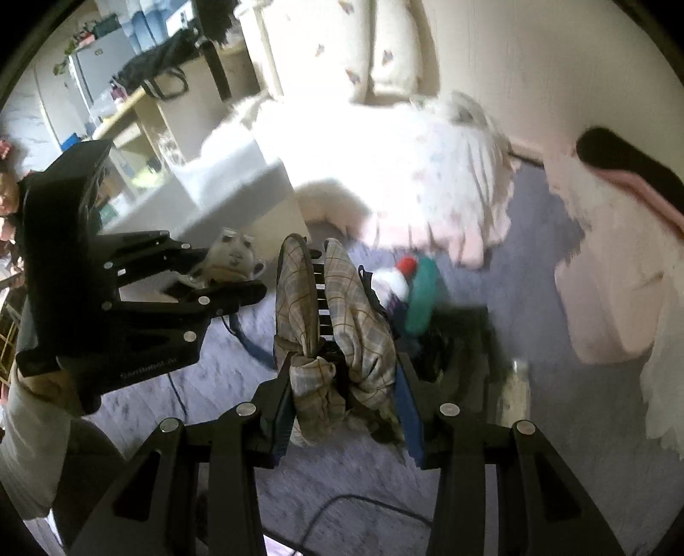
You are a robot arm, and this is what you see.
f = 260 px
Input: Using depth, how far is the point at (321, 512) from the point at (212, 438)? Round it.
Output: about 22 centimetres
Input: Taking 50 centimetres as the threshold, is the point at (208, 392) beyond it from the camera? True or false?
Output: false
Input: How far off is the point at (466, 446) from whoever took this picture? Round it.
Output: about 6 centimetres
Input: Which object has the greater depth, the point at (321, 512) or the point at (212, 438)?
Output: the point at (321, 512)
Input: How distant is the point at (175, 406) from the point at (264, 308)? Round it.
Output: about 19 centimetres
